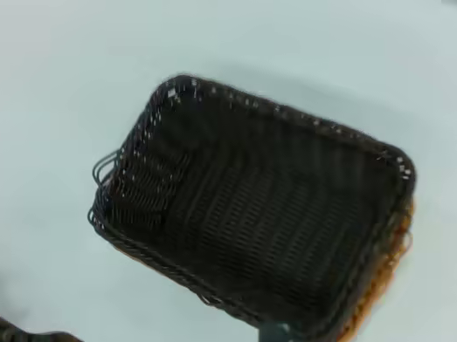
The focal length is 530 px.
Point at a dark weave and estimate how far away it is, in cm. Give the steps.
Pixel: (263, 204)
Endpoints: (122, 146), (379, 260)
Span in the image = sqrt((379 - 122)^2 + (260 - 146)^2) = 281 px
Physical span ≈ 30.6 cm
Depth = focal length * physical span / span in the image = 530 * 30.6 / 281 = 57.7 cm
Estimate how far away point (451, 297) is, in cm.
56.5
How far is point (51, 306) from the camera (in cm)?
68.6
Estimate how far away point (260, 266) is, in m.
0.62
